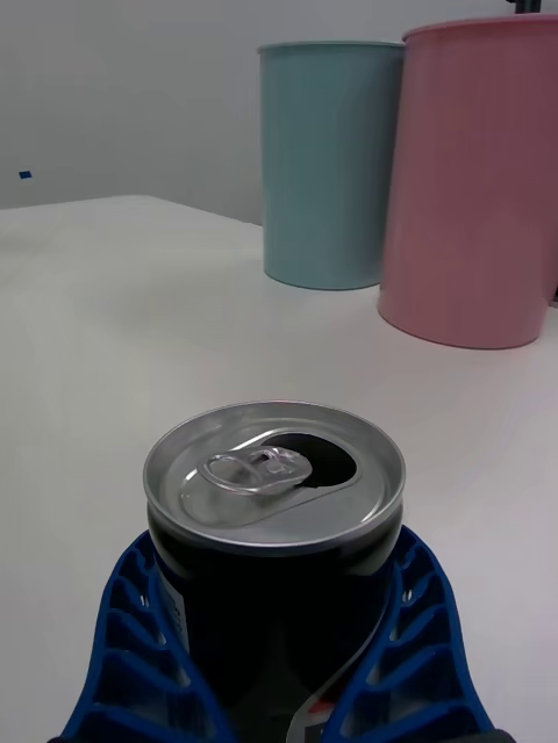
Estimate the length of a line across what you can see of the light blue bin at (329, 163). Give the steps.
Real size ~ 21.9 cm
Edges: (331, 42), (331, 290)
Size in pixels = 290 - 42 = 248 px
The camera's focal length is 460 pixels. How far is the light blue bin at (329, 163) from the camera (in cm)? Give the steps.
Depth = focal length * real size / size in pixels = 460 * 21.9 / 248 = 40.6 cm
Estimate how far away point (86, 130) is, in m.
1.331
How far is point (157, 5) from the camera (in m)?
1.325
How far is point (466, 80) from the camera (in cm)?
29.2
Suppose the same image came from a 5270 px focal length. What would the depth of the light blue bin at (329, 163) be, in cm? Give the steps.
Depth = focal length * real size / size in pixels = 5270 * 21.9 / 248 = 465.4 cm
